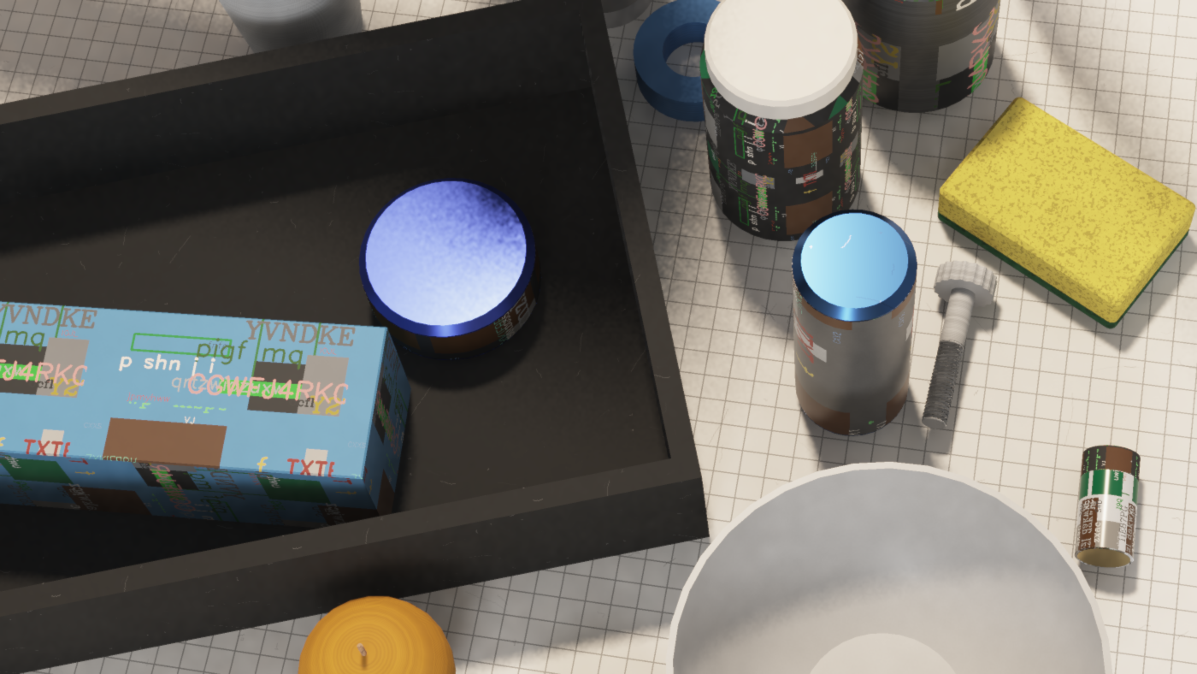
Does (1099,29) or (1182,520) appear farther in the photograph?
(1099,29)

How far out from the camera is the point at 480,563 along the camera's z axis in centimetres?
108.5

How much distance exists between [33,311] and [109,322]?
0.04 meters

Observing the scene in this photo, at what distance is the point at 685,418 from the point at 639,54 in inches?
9.08

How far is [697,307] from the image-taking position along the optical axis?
115.7 centimetres

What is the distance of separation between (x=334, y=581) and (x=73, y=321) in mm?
172

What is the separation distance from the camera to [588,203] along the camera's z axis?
3.879 ft

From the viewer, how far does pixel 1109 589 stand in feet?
3.54

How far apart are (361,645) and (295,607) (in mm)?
83

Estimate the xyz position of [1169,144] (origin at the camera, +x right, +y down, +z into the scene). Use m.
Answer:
(0.280, -0.095, 1.172)

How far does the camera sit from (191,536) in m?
1.13

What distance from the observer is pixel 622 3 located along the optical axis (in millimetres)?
1210

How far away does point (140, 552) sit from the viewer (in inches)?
44.28

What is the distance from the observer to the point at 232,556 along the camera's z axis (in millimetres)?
1042

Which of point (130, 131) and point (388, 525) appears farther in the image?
point (130, 131)

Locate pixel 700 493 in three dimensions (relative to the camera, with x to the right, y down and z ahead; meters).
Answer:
(0.045, 0.069, 1.056)
